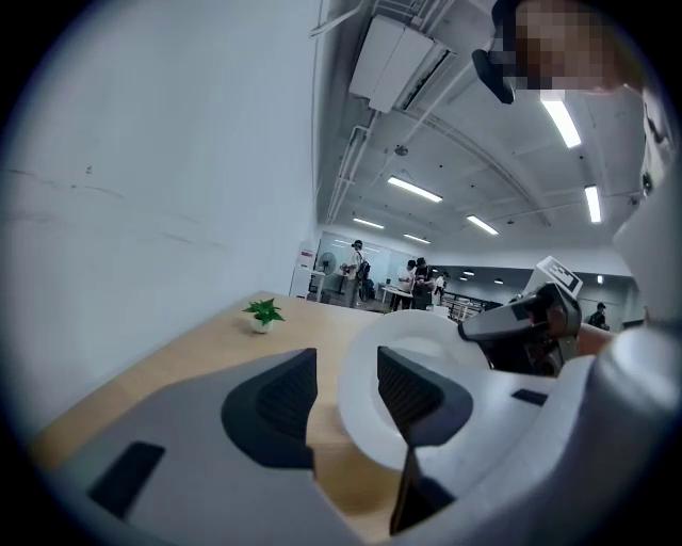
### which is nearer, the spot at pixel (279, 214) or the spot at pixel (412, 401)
spot at pixel (412, 401)

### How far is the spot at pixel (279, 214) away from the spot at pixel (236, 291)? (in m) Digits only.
0.670

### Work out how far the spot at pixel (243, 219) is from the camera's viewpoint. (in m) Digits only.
0.575

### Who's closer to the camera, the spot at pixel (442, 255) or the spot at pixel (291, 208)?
spot at pixel (291, 208)

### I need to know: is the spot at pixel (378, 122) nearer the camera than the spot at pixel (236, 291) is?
No

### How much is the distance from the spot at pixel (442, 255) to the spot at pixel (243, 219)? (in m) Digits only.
6.314

